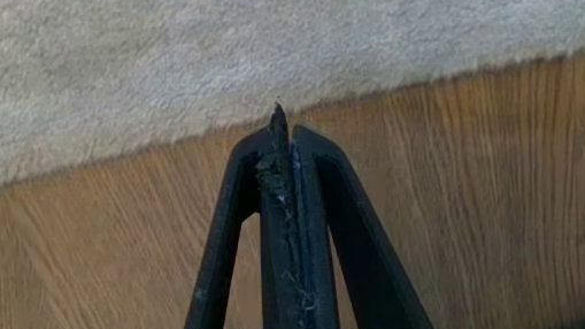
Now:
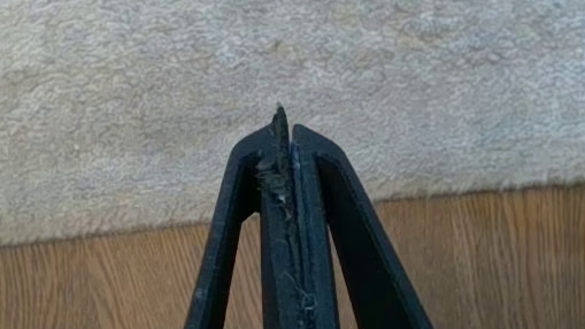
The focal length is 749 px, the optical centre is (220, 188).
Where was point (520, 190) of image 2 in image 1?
[450, 79]
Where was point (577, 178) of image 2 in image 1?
[508, 62]
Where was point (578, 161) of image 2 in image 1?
[508, 44]
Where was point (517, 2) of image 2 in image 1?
out of view
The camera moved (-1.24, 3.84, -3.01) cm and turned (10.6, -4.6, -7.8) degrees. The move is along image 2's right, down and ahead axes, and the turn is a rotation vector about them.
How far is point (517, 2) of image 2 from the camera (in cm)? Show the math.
Match in image 1: out of view, so can't triangulate
Estimated depth ≈ 45.2 cm
